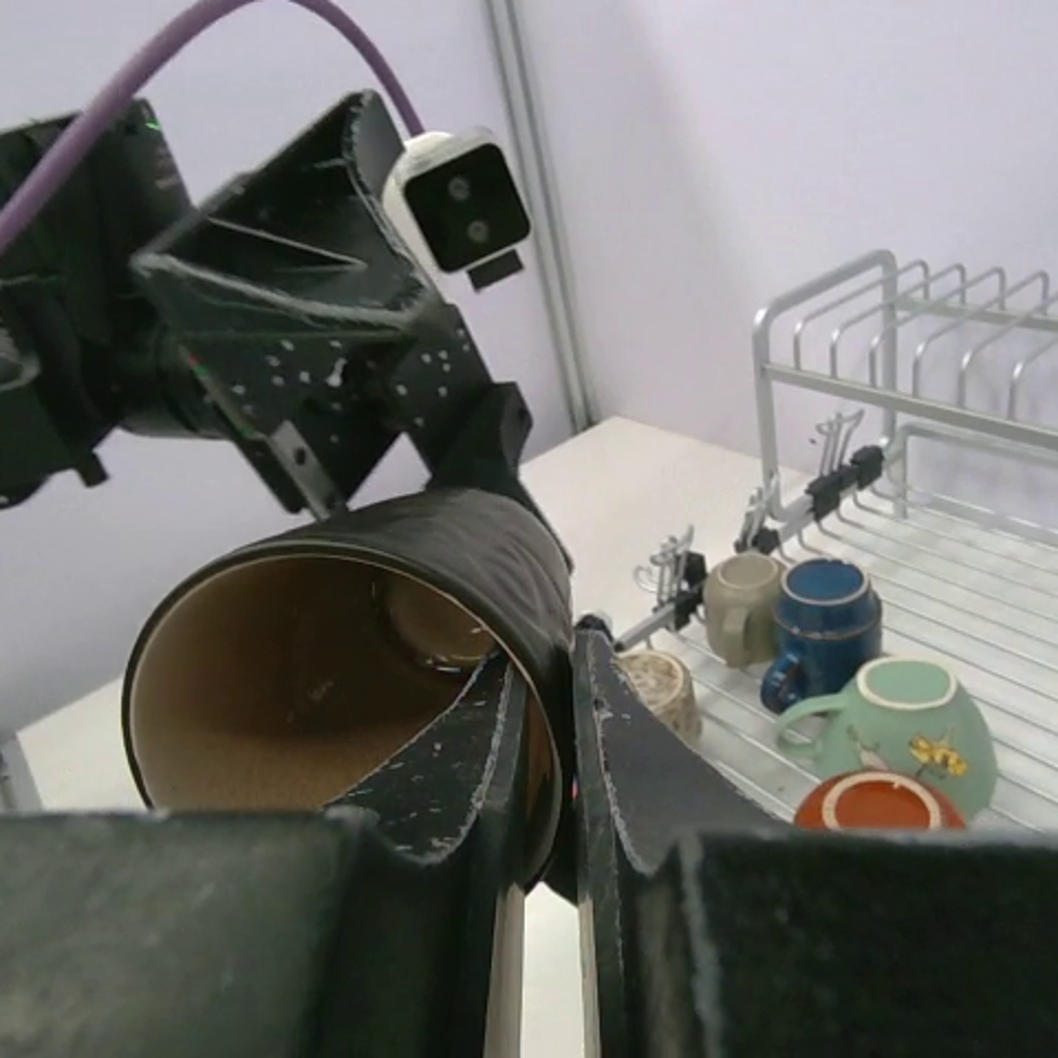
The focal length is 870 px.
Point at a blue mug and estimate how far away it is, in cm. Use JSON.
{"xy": [829, 607], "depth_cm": 48.4}
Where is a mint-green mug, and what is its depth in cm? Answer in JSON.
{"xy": [902, 717], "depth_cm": 43.3}
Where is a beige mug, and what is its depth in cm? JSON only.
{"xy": [741, 585], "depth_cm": 56.0}
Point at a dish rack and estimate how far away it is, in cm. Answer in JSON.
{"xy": [957, 538], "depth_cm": 72.0}
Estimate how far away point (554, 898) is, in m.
0.110
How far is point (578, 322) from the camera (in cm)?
102.8
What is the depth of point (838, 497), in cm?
69.1
